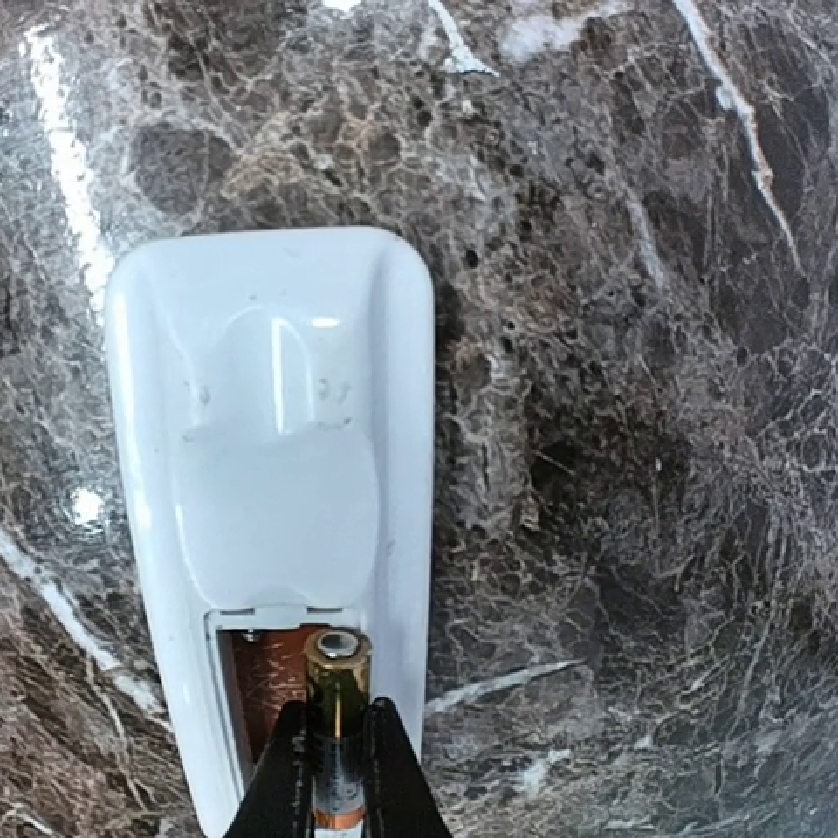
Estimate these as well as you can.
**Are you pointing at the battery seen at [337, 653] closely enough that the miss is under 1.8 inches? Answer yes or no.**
Yes

